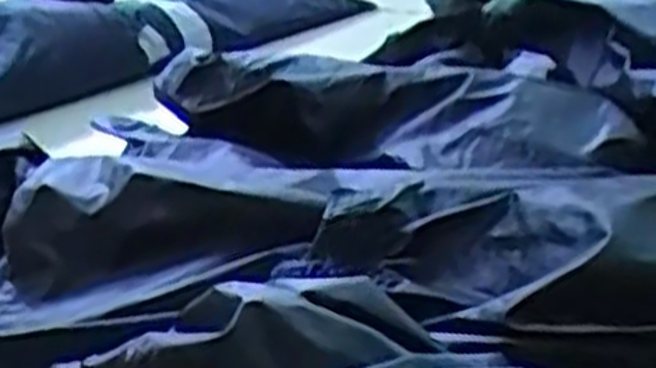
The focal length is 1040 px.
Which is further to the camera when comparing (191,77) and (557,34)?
(191,77)

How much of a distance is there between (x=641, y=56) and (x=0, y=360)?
376 mm

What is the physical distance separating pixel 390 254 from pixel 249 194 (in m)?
0.129

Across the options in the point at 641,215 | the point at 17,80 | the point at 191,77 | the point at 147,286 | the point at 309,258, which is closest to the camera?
the point at 641,215

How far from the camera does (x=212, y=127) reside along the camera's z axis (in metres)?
0.762

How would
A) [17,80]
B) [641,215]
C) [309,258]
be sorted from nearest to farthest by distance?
[641,215] → [309,258] → [17,80]

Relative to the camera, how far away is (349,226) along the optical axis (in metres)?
0.507

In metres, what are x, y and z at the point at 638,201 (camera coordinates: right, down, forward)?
(0.120, 0.007, 0.413)

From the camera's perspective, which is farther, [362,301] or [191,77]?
[191,77]

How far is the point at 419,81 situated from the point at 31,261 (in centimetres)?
27.1

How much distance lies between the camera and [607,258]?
1.306 ft

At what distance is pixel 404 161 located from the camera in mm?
607

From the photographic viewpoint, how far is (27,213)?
26.13 inches

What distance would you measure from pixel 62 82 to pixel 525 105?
0.769m

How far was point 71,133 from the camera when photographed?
113.1 centimetres

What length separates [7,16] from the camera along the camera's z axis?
1258mm

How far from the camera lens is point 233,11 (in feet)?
4.893

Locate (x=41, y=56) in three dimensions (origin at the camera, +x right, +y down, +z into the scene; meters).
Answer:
(-0.342, -0.152, 1.222)

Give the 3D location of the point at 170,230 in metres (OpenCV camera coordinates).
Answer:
(-0.092, 0.028, 0.607)

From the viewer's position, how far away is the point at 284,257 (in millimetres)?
547

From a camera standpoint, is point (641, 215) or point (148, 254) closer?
point (641, 215)

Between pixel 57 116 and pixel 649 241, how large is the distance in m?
0.861

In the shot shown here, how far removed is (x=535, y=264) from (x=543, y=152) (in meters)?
0.136
